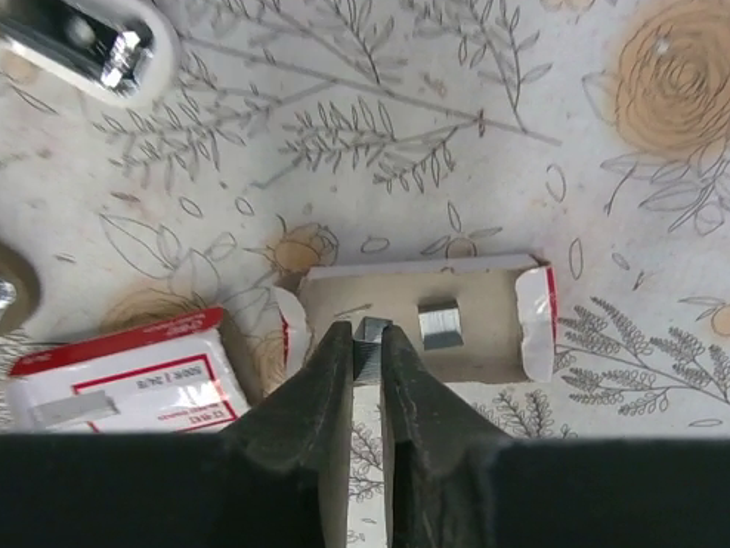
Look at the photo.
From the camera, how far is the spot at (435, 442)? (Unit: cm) The depth is 7.5cm.
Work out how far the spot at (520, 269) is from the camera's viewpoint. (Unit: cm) 16.6cm.
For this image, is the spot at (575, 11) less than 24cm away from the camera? yes
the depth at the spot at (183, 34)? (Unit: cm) That's 15.0cm.
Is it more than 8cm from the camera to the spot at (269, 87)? yes
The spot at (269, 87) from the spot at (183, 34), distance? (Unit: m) I get 0.026m.
